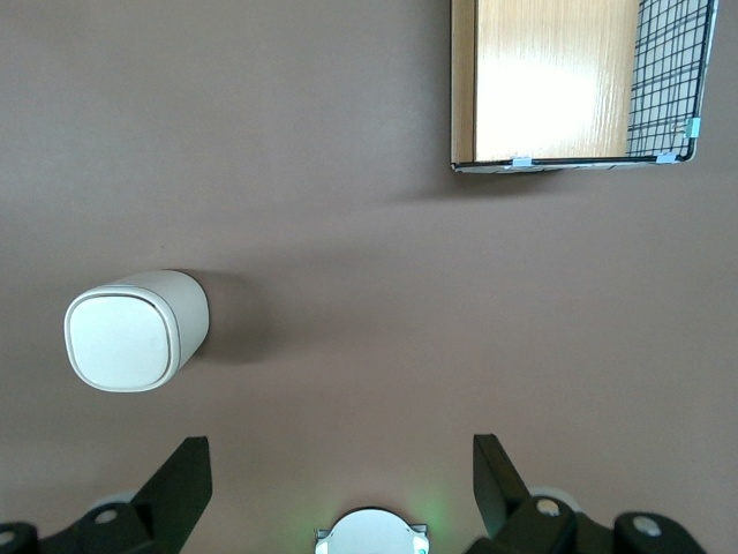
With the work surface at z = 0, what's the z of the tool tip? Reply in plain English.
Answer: I'd estimate 49.1 cm.
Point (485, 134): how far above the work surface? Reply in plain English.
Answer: Its height is 15.7 cm.
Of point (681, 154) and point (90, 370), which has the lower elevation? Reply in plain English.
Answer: It's point (90, 370).
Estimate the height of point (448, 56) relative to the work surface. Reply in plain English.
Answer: It's 0.0 cm up.
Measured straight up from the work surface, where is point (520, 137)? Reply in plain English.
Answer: It's 15.7 cm up.
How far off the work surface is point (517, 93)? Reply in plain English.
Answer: It's 15.5 cm up.
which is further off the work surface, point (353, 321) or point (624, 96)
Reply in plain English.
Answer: Point (624, 96) is higher.
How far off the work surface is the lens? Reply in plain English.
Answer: It's 63.0 cm up.
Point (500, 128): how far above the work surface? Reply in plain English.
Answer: Its height is 15.7 cm.
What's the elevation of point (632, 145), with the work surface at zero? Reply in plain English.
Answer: Its height is 16.5 cm.
